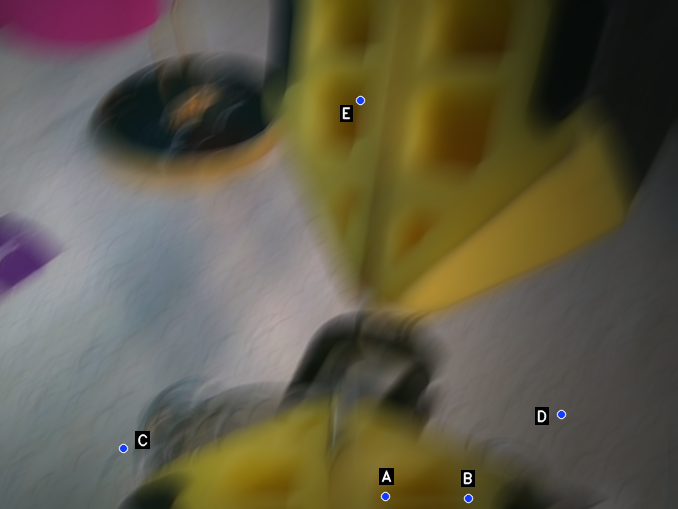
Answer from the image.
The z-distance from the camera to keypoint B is 6.3cm.
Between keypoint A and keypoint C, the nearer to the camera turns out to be keypoint A.
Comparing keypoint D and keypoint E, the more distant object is keypoint D.
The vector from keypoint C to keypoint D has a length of 23.1cm.
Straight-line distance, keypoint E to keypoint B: 5.6cm.
